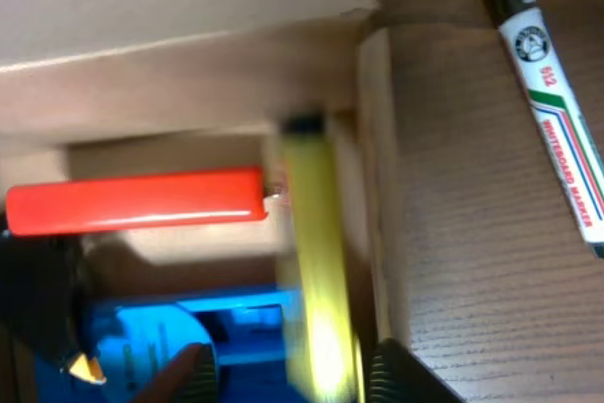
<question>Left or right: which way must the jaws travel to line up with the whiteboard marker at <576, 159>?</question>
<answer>Hmm, right.</answer>
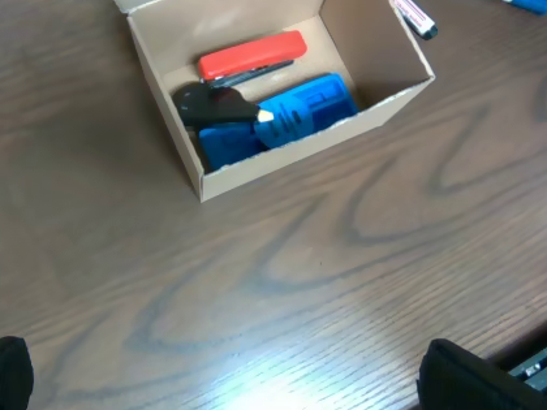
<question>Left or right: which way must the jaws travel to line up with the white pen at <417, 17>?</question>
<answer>Hmm, right.</answer>
